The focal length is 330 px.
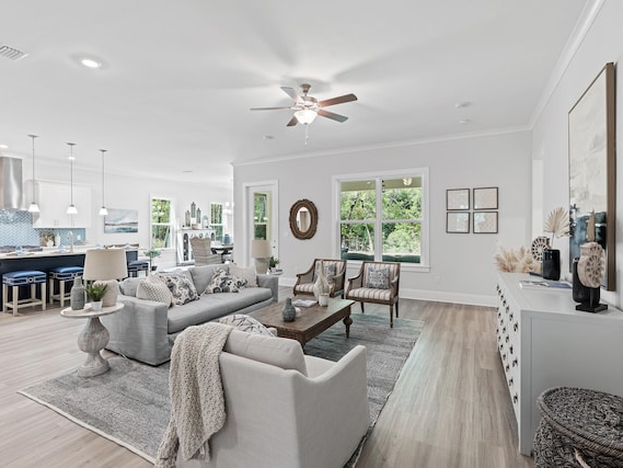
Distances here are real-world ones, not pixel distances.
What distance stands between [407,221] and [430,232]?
1.57ft

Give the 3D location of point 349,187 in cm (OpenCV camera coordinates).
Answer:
(78, -94, 678)

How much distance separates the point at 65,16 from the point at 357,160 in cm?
498

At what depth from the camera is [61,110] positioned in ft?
14.2

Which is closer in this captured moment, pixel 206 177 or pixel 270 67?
pixel 270 67

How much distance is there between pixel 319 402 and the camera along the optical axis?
1617 millimetres

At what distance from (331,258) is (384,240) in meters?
1.14

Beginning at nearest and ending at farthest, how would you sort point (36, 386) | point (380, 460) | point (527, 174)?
point (380, 460) → point (36, 386) → point (527, 174)

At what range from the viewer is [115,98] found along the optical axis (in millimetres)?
3947

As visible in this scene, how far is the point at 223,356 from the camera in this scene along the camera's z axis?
1575mm

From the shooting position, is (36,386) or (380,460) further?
(36,386)

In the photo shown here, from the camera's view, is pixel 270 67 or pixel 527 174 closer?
pixel 270 67

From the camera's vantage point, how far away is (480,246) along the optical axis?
5.56 m

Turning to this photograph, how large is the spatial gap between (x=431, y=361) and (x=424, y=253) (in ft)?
9.63

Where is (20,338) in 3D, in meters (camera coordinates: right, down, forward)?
(-3.58, 1.28, 3.98)

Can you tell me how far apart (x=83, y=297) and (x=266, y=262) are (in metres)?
3.16

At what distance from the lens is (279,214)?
746 cm

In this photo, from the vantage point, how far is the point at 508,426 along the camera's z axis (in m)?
2.28

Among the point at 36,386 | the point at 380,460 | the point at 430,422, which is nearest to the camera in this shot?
the point at 380,460

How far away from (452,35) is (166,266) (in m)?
10.2

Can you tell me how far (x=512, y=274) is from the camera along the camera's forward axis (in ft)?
11.1

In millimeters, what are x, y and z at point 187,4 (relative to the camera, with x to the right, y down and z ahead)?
(-872, -1610, 2302)

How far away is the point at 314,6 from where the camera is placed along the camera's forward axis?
2.36 metres
